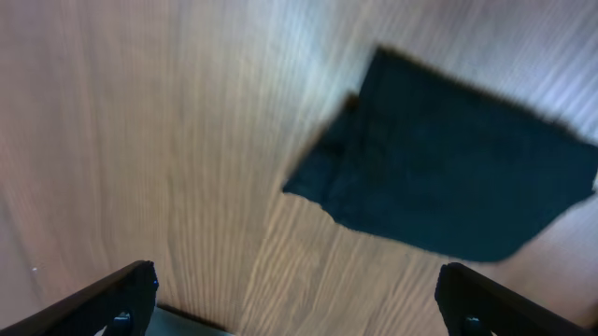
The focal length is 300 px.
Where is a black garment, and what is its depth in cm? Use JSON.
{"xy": [434, 169], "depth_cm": 23.3}
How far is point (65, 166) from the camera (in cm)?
36.9
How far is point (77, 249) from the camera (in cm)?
45.9
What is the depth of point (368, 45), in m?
0.229
